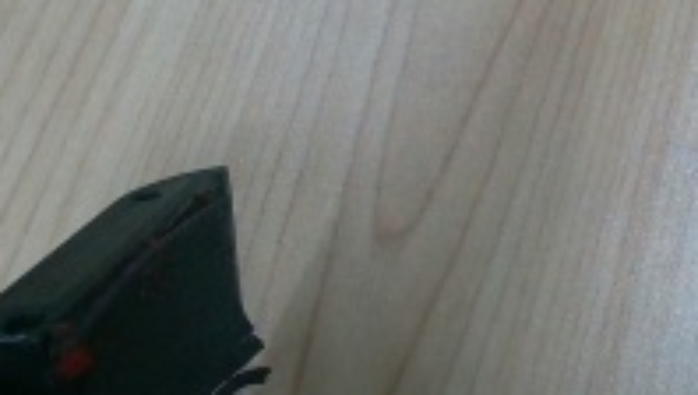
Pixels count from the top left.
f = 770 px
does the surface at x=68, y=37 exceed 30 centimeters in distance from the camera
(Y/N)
N

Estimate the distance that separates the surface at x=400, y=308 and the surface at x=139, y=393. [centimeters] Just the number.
4.2

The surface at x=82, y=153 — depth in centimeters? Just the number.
12.7

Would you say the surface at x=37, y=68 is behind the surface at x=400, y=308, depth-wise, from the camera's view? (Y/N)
Y

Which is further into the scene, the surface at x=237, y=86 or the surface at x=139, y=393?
surface at x=237, y=86

